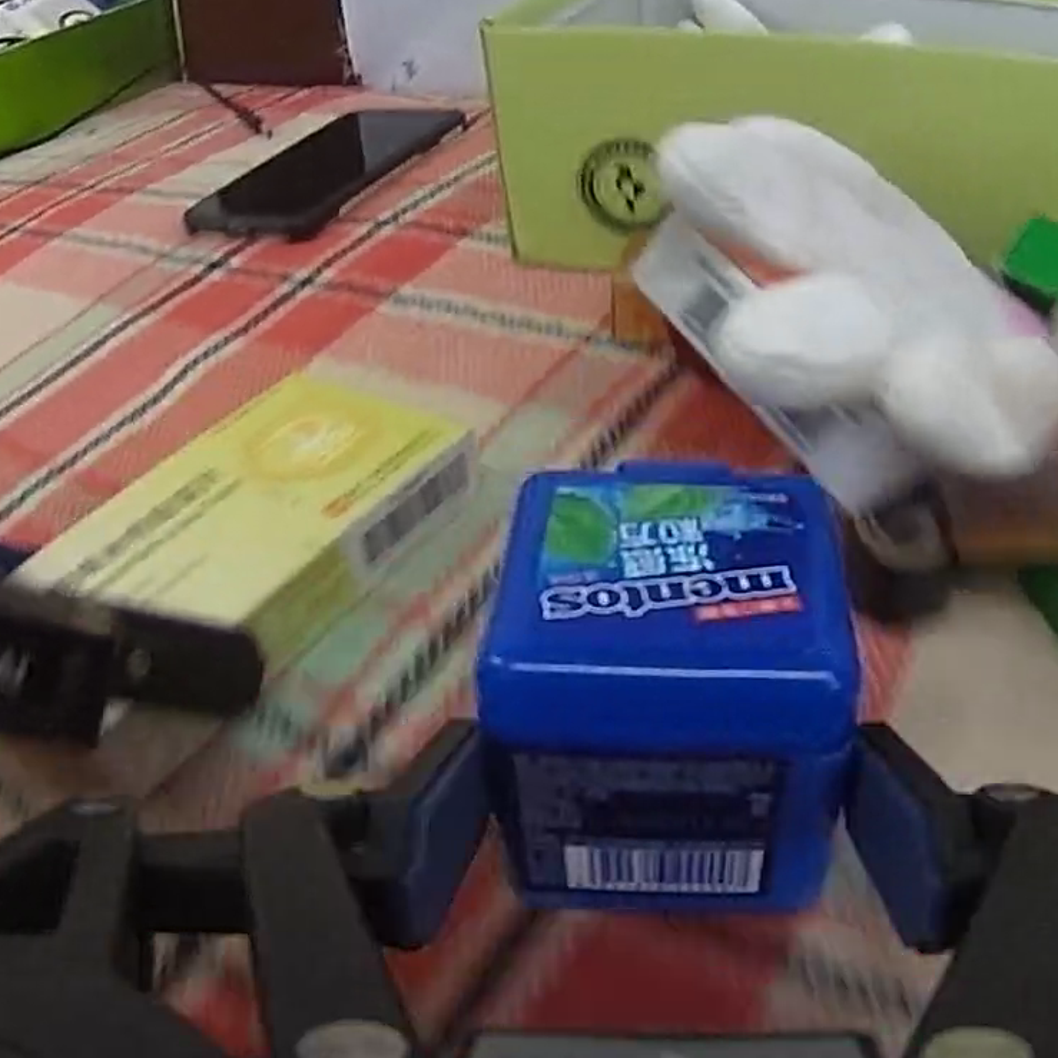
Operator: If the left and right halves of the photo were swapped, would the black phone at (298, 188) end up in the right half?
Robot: yes
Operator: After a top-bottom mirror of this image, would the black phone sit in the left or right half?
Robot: left
